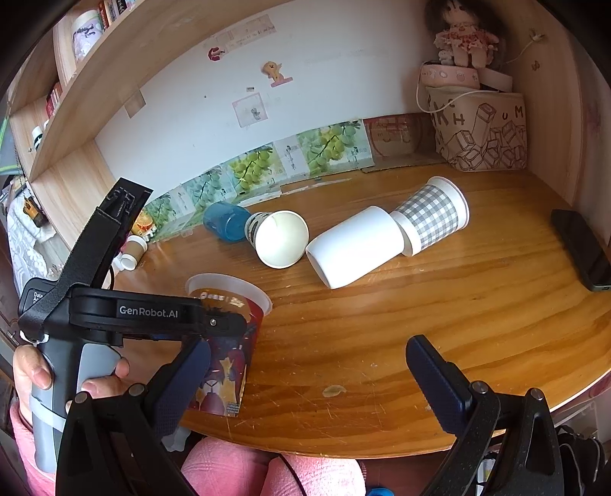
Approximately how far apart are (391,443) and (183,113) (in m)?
0.716

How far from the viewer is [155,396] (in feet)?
0.196

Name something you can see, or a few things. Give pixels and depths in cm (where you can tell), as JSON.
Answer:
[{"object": "printed bag", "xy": [481, 133], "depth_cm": 28.7}, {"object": "wooden counter", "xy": [438, 324], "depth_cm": 18.4}, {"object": "doll", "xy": [463, 32]}]

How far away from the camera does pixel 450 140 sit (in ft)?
1.121

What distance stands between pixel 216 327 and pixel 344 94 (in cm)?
50.3

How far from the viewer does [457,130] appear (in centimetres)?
30.4

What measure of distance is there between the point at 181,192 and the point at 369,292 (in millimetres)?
632

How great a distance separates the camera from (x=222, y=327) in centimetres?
16.1

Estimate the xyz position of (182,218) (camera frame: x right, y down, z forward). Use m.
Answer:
(-0.399, -0.159, 0.653)

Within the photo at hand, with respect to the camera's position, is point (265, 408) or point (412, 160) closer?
point (265, 408)

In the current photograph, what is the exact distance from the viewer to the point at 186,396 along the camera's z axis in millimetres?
76

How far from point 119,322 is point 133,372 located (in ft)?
0.859

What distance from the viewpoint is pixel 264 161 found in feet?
1.750

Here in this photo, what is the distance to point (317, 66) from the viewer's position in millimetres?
360

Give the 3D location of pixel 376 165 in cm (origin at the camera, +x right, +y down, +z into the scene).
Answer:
(14.5, -22.4, 46.0)

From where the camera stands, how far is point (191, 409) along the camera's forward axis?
19.2 cm

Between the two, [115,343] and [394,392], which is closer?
[115,343]

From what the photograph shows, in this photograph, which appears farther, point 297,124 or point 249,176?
point 249,176
